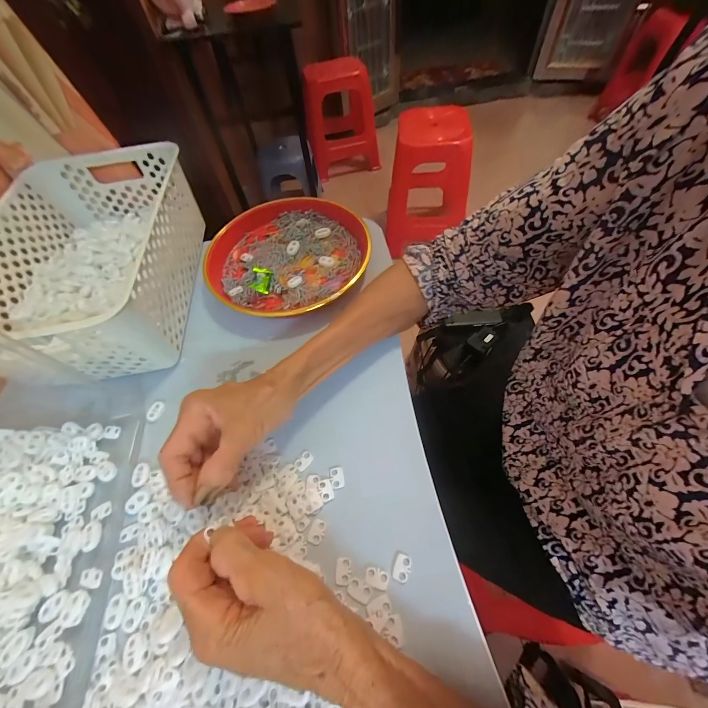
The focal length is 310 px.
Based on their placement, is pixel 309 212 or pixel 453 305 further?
pixel 309 212

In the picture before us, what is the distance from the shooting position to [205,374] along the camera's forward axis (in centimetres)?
35.3

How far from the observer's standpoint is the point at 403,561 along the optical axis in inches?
9.63

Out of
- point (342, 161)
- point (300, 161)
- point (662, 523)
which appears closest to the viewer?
point (662, 523)

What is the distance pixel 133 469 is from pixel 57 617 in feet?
0.364

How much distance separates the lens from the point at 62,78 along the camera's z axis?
1.211 feet

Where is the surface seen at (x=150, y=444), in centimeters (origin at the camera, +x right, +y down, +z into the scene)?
(-20.8, 9.2, 31.6)

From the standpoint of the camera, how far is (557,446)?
33.1 centimetres

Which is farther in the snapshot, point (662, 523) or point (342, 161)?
point (342, 161)

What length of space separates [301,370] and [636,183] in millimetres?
267

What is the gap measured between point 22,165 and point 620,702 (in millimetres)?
1254

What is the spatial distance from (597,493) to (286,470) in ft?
0.913

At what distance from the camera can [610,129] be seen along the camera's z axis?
0.207m

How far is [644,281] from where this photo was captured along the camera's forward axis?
209 millimetres

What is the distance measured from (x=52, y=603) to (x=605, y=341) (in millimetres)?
471

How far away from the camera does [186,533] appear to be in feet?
0.877

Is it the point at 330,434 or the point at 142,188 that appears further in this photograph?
the point at 142,188

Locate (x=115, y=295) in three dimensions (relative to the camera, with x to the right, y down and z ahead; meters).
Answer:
(-0.262, -0.064, 0.340)

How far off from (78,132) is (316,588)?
1.919ft

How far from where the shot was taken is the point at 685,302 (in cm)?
18.5

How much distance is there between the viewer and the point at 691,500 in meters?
0.195

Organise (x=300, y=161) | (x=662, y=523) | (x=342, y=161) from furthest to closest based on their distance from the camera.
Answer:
(x=342, y=161)
(x=300, y=161)
(x=662, y=523)

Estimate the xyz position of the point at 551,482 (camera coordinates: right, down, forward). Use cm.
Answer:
(21.6, 14.1, 33.9)
